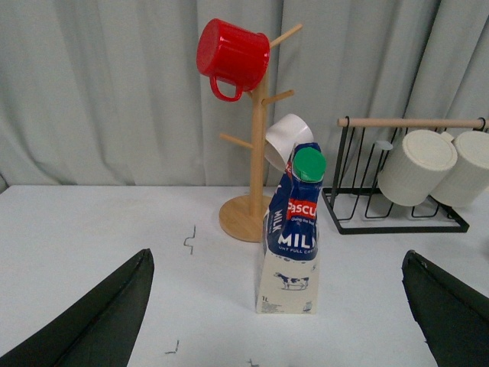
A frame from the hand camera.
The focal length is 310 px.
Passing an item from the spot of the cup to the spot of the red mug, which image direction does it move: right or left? Left
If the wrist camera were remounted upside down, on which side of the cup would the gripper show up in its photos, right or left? Right
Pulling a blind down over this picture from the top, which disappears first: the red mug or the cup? The red mug
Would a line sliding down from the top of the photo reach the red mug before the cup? Yes
